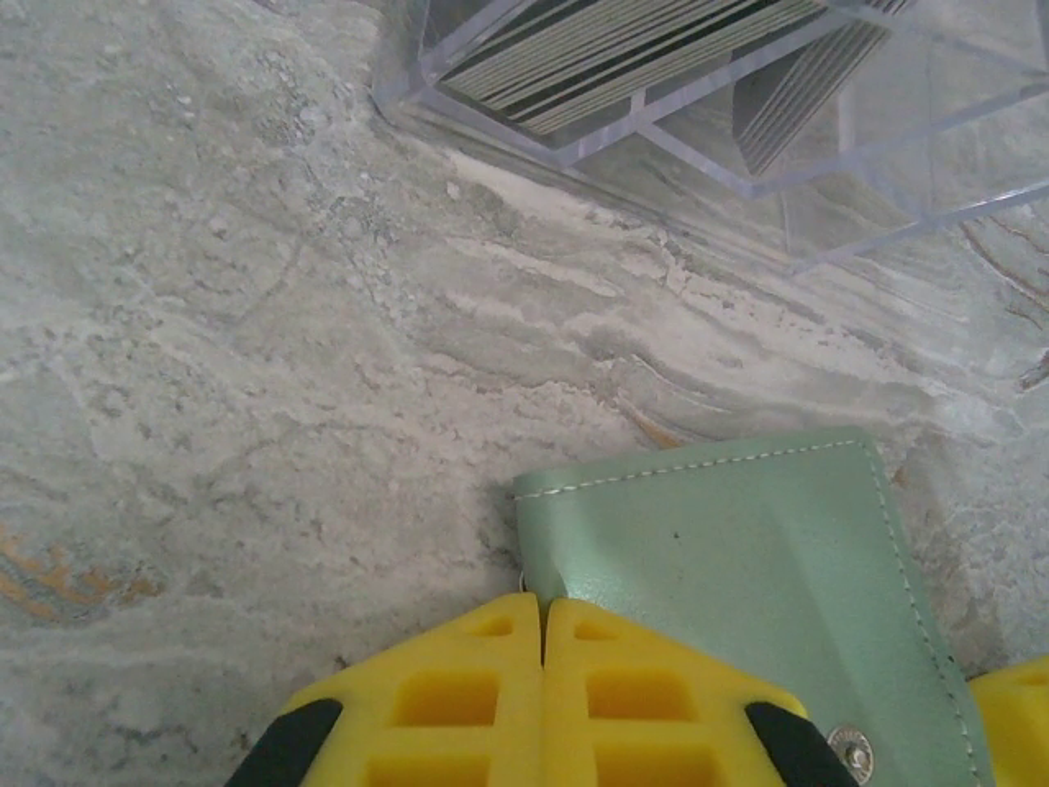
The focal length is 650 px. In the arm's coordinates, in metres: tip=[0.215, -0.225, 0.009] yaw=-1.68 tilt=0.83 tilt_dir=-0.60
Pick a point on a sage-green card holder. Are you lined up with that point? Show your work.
Sage-green card holder: pixel (756, 550)
Going straight down, the gripper lands at: (526, 633)
Gap right in the picture ≈ 0.035 m
Gap up in the picture ≈ 0.013 m
Picture right, in the arm's axes = (cos(yaw), sin(yaw)) = (cos(-1.68), sin(-1.68)) = (-0.109, -0.994)
Picture up, in the arm's axes = (-sin(yaw), cos(yaw)) = (0.994, -0.109)
Move = gap right · picture right + gap up · picture up = 0.035 · (-0.109, -0.994) + 0.013 · (0.994, -0.109) = (0.009, -0.036) m
Goal = tip + move = (0.215, -0.225) + (0.009, -0.036) = (0.224, -0.261) m
Distance to move = √(0.009² + (-0.036)²) = 0.037 m
Lined up (within 0.02 m)? 0.037 ≥ 0.02, so no
